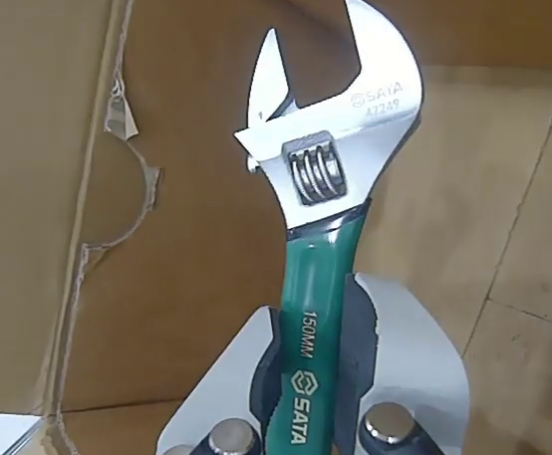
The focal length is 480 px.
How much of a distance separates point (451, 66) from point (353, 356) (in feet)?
0.679

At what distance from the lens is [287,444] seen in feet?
0.391

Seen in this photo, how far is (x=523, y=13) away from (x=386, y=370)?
155 mm

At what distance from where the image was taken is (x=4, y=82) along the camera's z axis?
197 mm

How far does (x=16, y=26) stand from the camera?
195 mm

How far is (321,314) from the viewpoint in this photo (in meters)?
0.118

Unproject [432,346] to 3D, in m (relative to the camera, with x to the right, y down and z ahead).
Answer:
(0.032, 0.025, 0.097)

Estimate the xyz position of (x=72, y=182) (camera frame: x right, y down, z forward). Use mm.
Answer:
(-86, -17, 211)

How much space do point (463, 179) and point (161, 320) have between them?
17.1 cm

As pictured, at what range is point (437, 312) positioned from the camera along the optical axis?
0.810 feet

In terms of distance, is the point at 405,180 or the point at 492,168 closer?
the point at 492,168

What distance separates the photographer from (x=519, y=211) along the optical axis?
0.224 metres

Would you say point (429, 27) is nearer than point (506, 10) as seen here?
No

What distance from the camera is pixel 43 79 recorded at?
201 millimetres

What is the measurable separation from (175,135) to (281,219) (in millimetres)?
76

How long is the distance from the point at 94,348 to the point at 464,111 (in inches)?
8.62

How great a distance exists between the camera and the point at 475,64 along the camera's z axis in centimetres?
24.3

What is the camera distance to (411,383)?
0.092 metres

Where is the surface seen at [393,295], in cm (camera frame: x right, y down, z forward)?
(2.6, 1.6, 11.1)

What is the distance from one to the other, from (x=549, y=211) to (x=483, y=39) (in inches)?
3.17

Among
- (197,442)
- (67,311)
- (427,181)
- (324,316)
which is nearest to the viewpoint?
(197,442)

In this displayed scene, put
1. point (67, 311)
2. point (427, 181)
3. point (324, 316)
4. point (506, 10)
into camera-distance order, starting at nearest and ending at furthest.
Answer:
point (324, 316), point (506, 10), point (67, 311), point (427, 181)
